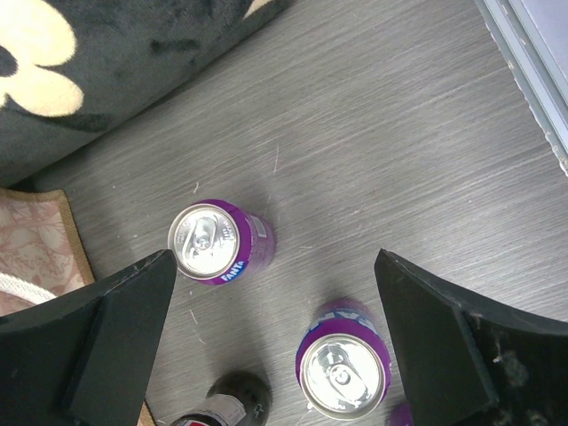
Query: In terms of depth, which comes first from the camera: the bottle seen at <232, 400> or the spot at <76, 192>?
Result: the bottle seen at <232, 400>
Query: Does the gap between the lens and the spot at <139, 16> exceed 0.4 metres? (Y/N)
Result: N
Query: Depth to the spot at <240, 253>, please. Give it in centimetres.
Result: about 24.8 centimetres
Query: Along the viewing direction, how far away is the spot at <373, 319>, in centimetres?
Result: about 32.6 centimetres
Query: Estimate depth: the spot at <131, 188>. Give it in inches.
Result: about 15.5 inches
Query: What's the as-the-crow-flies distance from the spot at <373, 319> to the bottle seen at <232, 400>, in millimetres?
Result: about 144 millimetres
